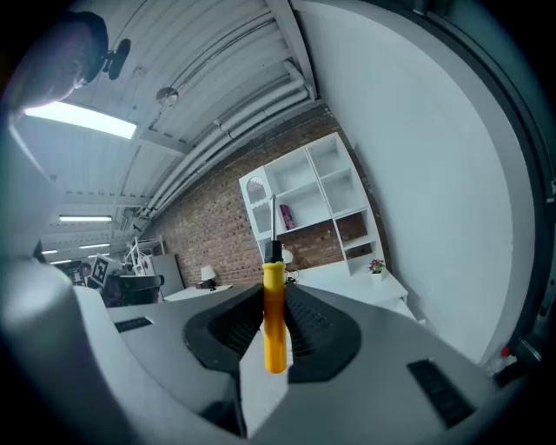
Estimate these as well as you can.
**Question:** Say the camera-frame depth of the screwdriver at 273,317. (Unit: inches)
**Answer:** 3.8 inches.

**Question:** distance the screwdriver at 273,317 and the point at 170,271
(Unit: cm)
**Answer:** 312.1 centimetres.

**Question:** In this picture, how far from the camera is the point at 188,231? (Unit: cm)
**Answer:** 216.6 centimetres.

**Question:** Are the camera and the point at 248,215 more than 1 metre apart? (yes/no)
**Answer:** Yes.

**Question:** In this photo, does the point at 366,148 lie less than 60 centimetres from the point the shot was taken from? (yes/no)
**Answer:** No.

